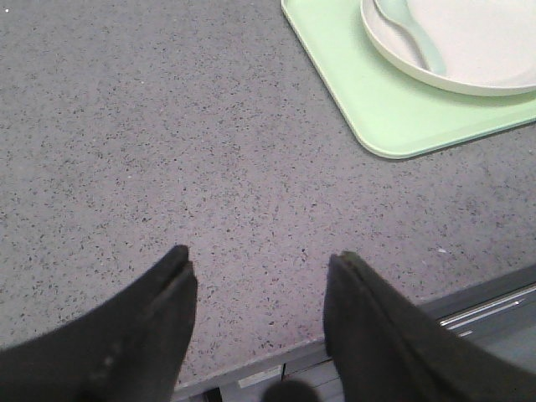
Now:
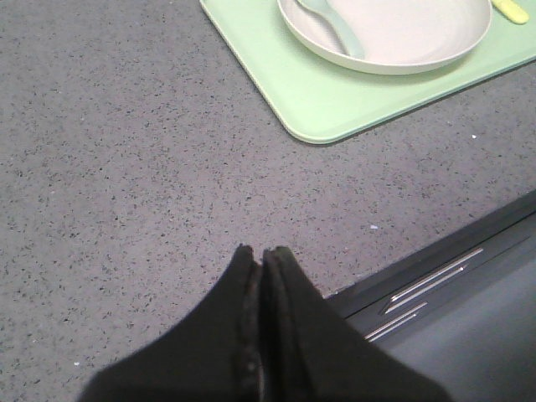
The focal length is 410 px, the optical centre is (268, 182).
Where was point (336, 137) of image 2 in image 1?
[409, 154]
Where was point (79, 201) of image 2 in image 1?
[153, 188]
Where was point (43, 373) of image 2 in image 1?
hidden
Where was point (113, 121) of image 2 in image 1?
[189, 114]
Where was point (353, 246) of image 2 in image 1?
[419, 268]
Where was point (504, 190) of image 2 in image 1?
out of view
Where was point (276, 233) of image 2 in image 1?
[340, 243]
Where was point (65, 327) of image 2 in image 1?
hidden
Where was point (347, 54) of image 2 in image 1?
[428, 69]
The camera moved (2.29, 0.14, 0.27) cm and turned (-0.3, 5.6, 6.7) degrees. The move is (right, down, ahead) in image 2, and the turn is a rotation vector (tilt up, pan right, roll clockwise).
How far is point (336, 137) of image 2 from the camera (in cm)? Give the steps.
Match in image 1: (409, 154)
Lens distortion: small
With the camera's turn undone = (409, 154) rotated by (0.3, -5.6, -6.7) degrees = (361, 139)
Disparity in x = 361 − 336 = 25 px
Pixels from centre = 361 − 268 = 93 px
Depth = (focal length × move right − pixels from centre × move ahead) / disparity = (410 × 2.29 − 93 × 0.27) / 25 = (938.9 − 25.11) / 25 = 913.79 / 25 = 36.6 cm
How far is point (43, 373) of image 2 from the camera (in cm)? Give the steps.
Match in image 1: hidden, so can't triangulate
Depth by eye ≈ 26.0 cm
